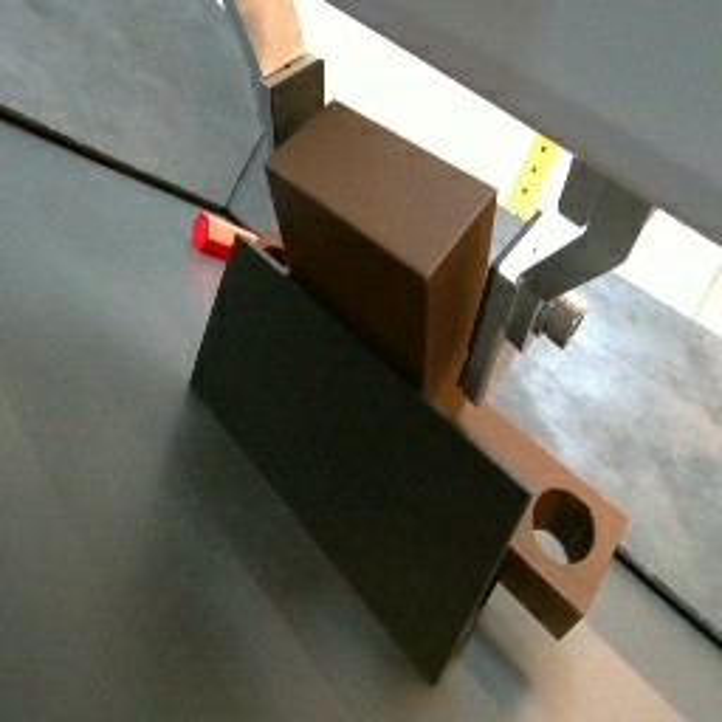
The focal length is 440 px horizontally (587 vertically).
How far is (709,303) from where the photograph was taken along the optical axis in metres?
0.513

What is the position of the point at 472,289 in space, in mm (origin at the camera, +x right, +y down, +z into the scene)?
(34, -16, 126)

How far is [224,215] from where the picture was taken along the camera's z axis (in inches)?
19.77

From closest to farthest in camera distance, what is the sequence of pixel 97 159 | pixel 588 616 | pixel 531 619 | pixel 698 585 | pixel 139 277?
1. pixel 531 619
2. pixel 588 616
3. pixel 139 277
4. pixel 698 585
5. pixel 97 159

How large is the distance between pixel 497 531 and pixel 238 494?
0.077 metres

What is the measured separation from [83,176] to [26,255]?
0.167m

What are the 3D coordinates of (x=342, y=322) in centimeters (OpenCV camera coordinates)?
(-0.3, -1.0, 14.3)

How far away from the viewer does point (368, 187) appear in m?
0.118

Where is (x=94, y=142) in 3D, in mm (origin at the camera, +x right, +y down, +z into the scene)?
(-217, -140, 368)

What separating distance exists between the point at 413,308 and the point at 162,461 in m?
0.081

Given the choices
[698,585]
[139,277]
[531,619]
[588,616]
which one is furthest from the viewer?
[698,585]

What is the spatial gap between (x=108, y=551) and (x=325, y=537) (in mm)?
62

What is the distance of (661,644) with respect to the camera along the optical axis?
22.3cm

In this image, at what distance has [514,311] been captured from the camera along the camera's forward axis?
0.455 ft

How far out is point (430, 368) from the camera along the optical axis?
0.408 ft

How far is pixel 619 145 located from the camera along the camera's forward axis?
77mm

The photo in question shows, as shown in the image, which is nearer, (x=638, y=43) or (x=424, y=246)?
(x=638, y=43)

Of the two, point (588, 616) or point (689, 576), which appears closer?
point (588, 616)

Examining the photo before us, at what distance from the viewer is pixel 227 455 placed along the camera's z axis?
5.93 inches

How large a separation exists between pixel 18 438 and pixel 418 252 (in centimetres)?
10.4

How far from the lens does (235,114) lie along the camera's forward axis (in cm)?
52.2

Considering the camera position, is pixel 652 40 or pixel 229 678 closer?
pixel 652 40

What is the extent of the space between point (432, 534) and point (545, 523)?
6.9 centimetres
